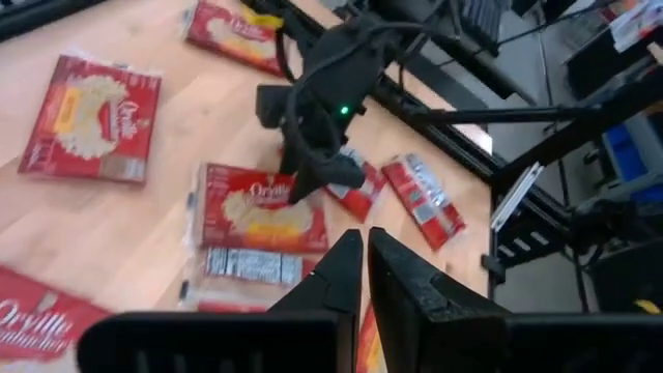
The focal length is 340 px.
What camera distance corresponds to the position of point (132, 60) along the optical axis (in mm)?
433

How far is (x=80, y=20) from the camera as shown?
0.423 metres

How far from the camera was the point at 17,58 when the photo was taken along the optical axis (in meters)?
0.362

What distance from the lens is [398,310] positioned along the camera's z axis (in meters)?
0.073

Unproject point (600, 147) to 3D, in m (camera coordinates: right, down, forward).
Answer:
(2.422, -0.382, 3.023)

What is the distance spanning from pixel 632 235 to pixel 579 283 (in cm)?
199.1

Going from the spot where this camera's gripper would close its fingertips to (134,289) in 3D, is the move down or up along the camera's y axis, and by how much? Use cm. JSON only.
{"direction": "down", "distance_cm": 7.5}

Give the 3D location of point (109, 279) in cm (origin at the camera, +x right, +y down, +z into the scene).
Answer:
(-20.8, 8.3, 30.7)

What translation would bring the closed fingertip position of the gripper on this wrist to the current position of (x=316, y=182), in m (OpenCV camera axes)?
(-0.029, -0.026, 0.244)

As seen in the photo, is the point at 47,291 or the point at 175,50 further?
the point at 175,50

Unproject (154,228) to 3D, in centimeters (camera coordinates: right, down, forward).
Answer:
(-18.7, 4.1, 34.8)

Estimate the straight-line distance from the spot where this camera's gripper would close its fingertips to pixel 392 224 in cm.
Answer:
41.7

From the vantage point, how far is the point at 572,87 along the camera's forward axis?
3.711 metres

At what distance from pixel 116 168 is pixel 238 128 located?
0.165 m

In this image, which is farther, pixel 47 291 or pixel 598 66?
pixel 598 66

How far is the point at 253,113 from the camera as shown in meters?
0.491

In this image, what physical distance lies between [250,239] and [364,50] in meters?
0.232

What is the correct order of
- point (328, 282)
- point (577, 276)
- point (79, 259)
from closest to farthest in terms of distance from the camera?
point (328, 282)
point (79, 259)
point (577, 276)

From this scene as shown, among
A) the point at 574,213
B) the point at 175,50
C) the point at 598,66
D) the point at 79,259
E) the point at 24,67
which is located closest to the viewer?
the point at 79,259

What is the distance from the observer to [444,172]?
656 millimetres

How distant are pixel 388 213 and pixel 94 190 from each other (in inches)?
14.96

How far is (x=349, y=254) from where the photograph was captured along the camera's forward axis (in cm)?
8.5

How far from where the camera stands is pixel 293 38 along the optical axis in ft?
2.036

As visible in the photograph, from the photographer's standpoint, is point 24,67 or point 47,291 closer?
point 47,291

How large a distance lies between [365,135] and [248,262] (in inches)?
12.68

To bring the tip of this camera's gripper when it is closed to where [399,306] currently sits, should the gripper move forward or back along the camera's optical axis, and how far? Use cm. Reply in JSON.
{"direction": "back", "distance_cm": 3.8}

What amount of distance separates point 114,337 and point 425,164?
63.3cm
